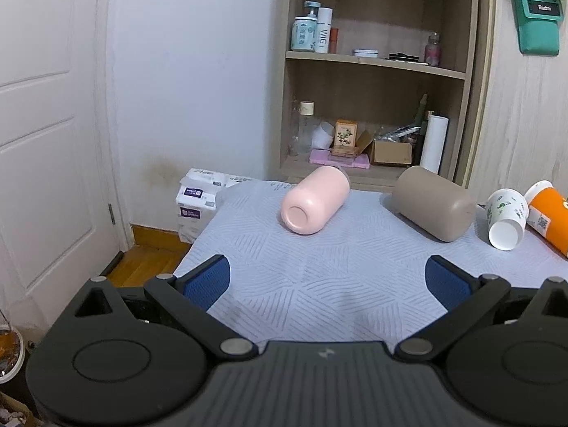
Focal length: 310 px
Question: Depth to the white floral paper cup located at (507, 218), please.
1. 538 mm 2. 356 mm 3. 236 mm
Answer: 2. 356 mm

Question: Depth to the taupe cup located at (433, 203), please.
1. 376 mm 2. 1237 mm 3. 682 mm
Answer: 1. 376 mm

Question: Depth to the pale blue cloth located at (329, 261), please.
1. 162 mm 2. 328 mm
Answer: 2. 328 mm

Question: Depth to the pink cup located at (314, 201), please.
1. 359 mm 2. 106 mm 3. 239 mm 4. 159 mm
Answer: 1. 359 mm

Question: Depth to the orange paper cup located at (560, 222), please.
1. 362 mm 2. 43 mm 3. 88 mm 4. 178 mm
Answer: 1. 362 mm

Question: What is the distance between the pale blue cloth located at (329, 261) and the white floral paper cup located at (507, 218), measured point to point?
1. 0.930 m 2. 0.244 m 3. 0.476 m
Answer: 2. 0.244 m

